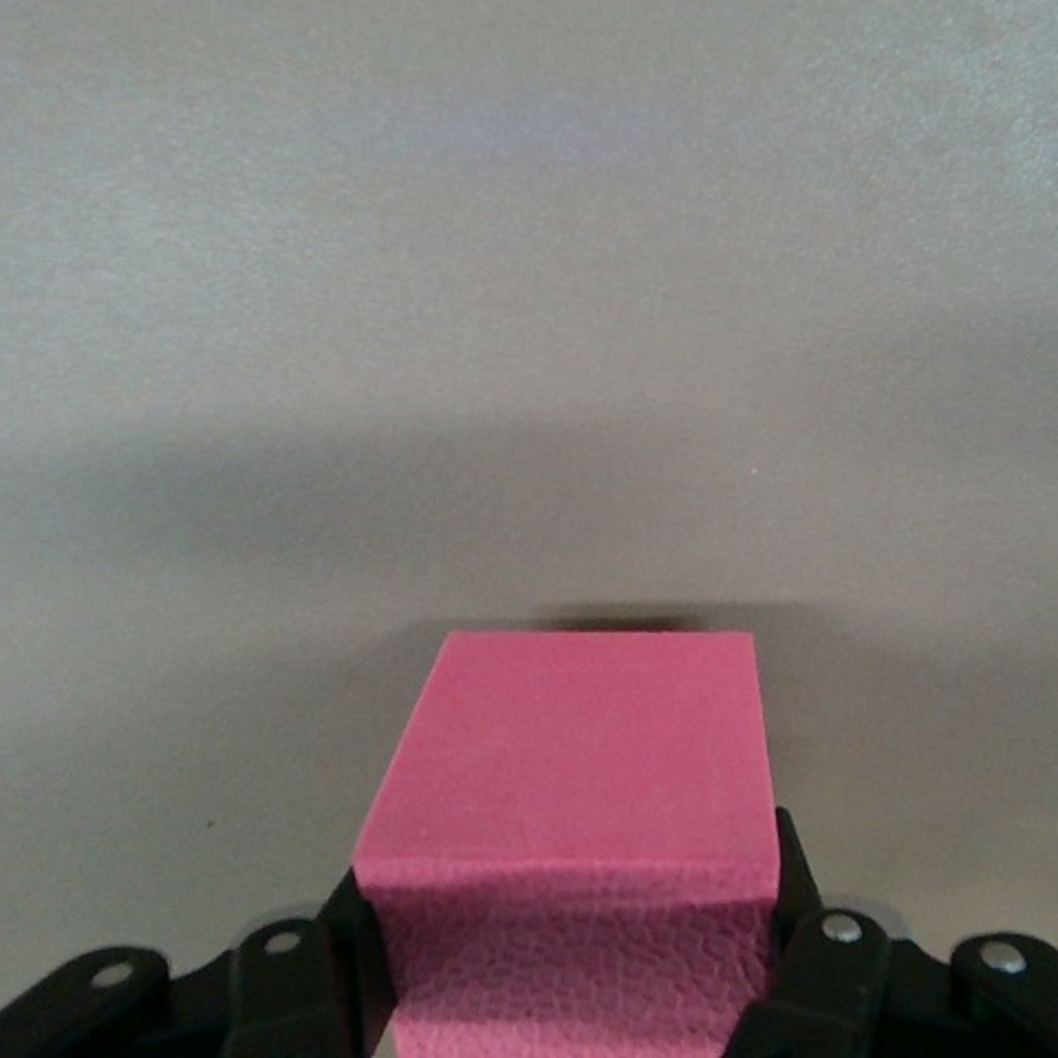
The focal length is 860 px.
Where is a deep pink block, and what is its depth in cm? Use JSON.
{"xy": [567, 865], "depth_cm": 11.4}
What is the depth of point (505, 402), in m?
0.184
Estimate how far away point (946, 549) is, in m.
0.188
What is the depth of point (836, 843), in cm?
21.0
